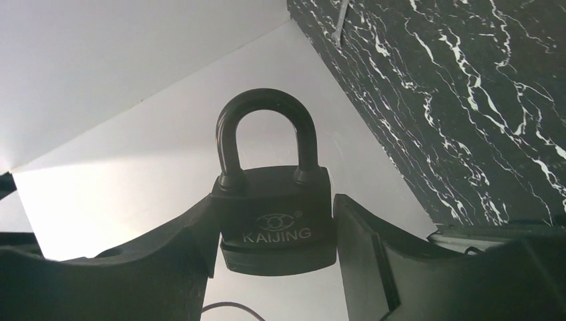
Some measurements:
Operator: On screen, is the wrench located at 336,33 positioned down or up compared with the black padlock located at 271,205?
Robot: up
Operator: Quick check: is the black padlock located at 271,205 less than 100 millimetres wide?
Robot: yes
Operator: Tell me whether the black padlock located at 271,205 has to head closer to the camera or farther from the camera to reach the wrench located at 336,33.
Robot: farther
